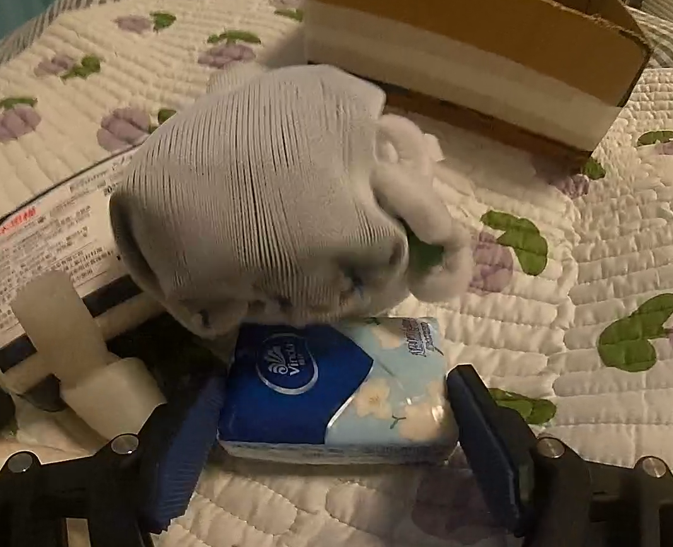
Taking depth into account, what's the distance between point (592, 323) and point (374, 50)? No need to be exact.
Straight line: 0.20 m.
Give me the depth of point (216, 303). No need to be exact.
0.10 m.
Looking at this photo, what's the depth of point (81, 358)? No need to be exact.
Its depth is about 0.10 m.
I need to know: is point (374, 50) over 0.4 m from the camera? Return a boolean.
False
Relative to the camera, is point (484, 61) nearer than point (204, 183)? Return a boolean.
False
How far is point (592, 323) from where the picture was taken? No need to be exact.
The camera is 0.13 m from point (592, 323).
